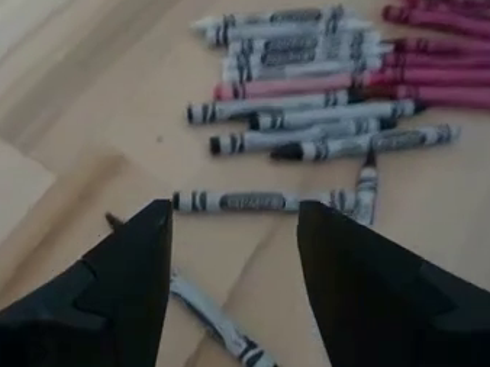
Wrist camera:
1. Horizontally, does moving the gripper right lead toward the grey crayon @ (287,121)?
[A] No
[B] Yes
[B] Yes
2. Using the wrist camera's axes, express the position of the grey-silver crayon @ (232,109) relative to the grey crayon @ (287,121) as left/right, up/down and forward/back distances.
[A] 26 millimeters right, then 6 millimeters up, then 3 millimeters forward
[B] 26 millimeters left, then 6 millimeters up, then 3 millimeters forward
[B] 26 millimeters left, then 6 millimeters up, then 3 millimeters forward
